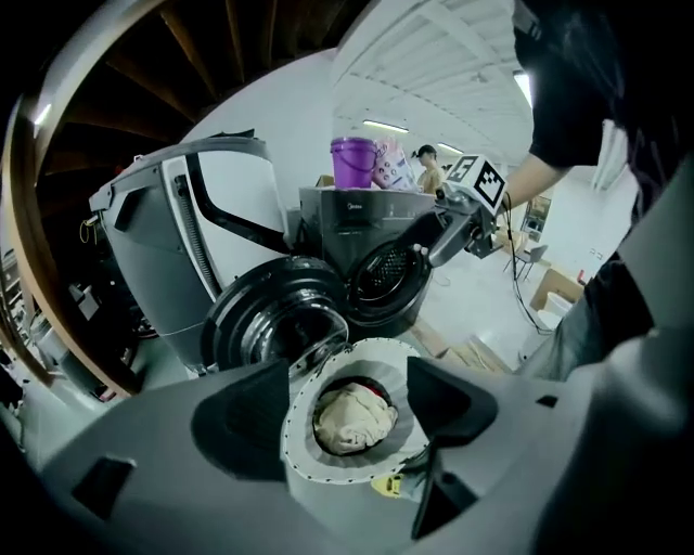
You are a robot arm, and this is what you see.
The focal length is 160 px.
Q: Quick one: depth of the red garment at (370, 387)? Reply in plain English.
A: The camera sees the red garment at (370, 387) at a depth of 63.5 centimeters.
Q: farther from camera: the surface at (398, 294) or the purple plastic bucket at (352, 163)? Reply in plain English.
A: Between the surface at (398, 294) and the purple plastic bucket at (352, 163), the greater distance from the camera belongs to the surface at (398, 294).
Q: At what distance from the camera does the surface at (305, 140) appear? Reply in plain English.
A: The surface at (305, 140) is at a depth of 140.6 centimeters.
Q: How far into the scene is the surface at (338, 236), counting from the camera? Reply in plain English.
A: Seen from the camera, the surface at (338, 236) lies at a depth of 51.7 centimeters.
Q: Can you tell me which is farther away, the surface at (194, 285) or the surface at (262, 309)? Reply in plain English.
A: Between the surface at (262, 309) and the surface at (194, 285), the one that lies farther from the camera is the surface at (194, 285).
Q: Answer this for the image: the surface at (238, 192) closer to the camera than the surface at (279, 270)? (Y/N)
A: N
